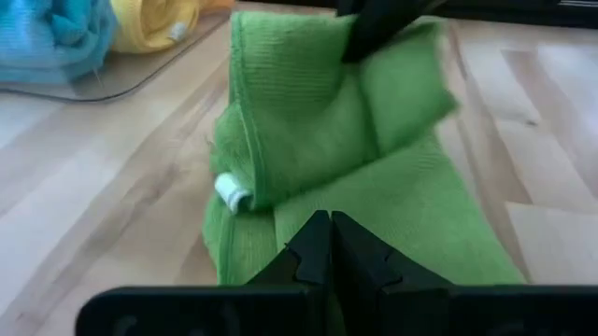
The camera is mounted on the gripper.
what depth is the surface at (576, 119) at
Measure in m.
The surface at (576, 119) sits about 0.195 meters away.
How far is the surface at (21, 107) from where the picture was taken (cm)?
About 19.3 centimeters.
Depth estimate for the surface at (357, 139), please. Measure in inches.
It's roughly 5.2 inches from the lens.
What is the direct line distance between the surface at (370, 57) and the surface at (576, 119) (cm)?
It comes to 15.9 centimeters.
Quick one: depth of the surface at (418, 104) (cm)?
Around 12.8 centimeters.
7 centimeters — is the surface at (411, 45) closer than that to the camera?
No
